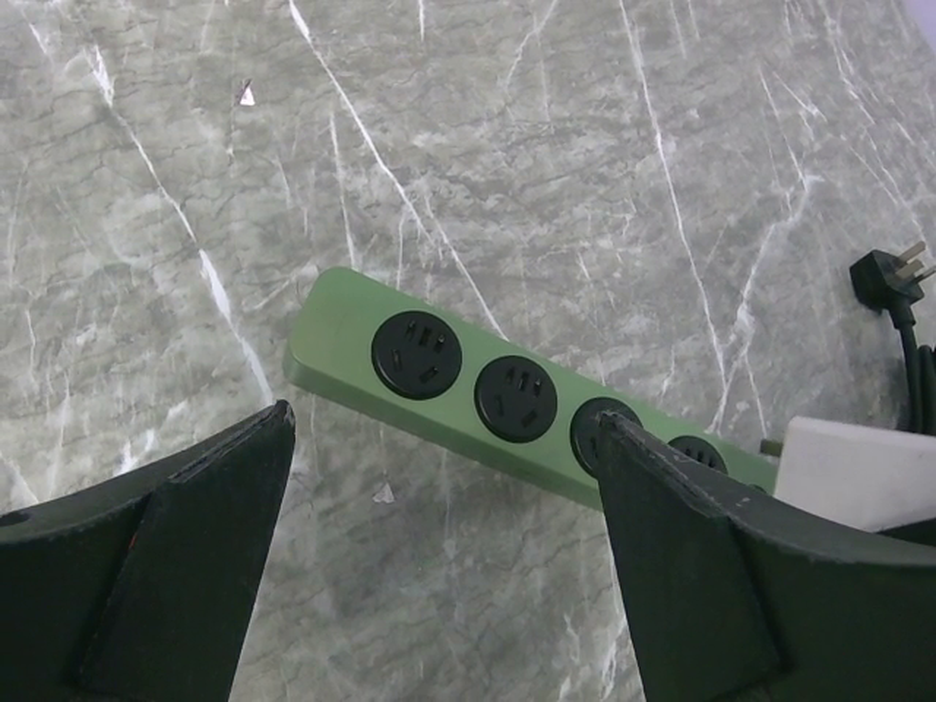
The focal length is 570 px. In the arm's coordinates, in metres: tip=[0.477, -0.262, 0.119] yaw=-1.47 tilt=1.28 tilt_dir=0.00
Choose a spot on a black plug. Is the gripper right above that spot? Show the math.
Black plug: pixel (892, 274)
Spot straight below the gripper: (373, 482)
Gap right in the image ≈ 0.315 m
Gap up in the image ≈ 0.147 m
Image right, in the arm's axes = (cos(yaw), sin(yaw)) = (cos(-1.47), sin(-1.47)) = (0.101, -0.995)
Image up, in the arm's axes = (-sin(yaw), cos(yaw)) = (0.995, 0.101)
Move = gap right · image right + gap up · image up = 0.315 · (0.101, -0.995) + 0.147 · (0.995, 0.101) = (0.178, -0.299) m
Target = tip + move = (0.477, -0.262) + (0.178, -0.299) = (0.655, -0.561) m
Distance to move = √(0.178² + (-0.299)²) = 0.348 m
Lined up (within 0.02 m)? 0.348 ≥ 0.02, so no
